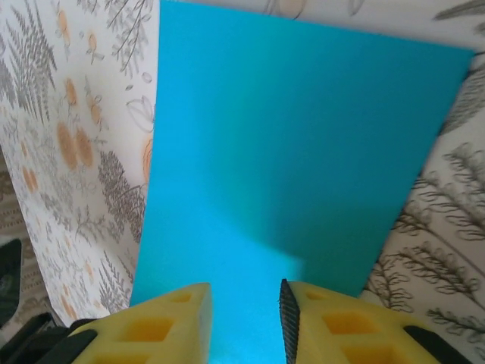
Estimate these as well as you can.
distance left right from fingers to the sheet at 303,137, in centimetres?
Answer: right 1.6 cm
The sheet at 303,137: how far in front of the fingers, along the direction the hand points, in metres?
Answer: 0.013 m
